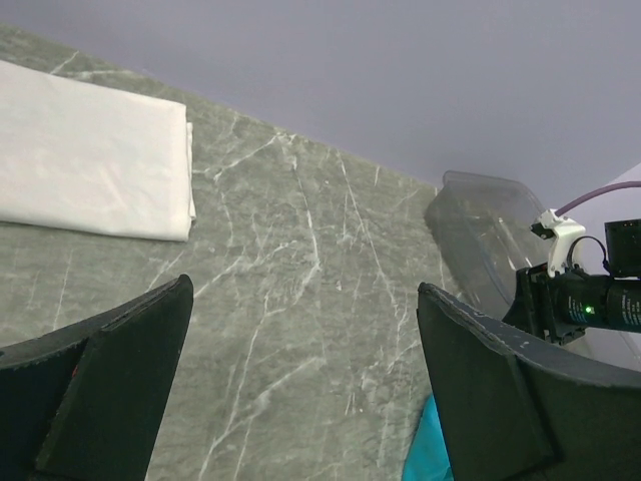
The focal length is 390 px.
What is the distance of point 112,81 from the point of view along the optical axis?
1.745 feet

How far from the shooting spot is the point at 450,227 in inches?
27.45

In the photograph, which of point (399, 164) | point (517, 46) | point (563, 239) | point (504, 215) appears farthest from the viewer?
point (504, 215)

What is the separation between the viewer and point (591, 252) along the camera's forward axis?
0.84 m

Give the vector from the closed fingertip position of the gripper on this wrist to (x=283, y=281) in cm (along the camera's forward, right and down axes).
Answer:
(34.7, -3.8, 3.0)

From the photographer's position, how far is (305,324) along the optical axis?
0.48 metres

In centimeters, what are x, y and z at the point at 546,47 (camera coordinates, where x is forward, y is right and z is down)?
(58.7, 34.5, -29.6)

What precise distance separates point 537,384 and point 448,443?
56mm

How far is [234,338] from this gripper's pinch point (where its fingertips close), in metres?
0.30

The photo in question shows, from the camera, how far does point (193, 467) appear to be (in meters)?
0.34

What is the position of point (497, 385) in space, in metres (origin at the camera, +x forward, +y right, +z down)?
(0.083, 0.038, 0.030)

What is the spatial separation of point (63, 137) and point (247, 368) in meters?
0.32

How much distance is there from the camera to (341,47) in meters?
0.56

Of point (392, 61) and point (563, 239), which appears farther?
point (392, 61)

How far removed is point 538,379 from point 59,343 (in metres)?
0.10

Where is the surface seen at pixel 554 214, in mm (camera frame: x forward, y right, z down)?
(483, 293, -35)

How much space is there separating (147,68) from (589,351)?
0.95 meters

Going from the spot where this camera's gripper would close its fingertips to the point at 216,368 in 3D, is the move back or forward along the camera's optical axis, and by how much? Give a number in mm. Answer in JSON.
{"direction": "forward", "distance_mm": 247}

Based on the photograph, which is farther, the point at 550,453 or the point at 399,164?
the point at 399,164

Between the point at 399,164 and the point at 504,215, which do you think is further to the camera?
the point at 504,215

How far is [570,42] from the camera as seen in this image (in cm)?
58.4

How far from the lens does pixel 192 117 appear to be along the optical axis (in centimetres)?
57.2

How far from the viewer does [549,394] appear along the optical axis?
64 millimetres

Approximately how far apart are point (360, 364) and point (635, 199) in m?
0.73

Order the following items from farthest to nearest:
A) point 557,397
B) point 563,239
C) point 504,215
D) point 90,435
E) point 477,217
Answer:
point 504,215 > point 477,217 > point 563,239 > point 90,435 > point 557,397

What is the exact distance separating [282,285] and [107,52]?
0.41 metres

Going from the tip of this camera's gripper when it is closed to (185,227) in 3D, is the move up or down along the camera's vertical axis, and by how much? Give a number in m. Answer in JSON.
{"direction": "up", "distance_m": 0.035}
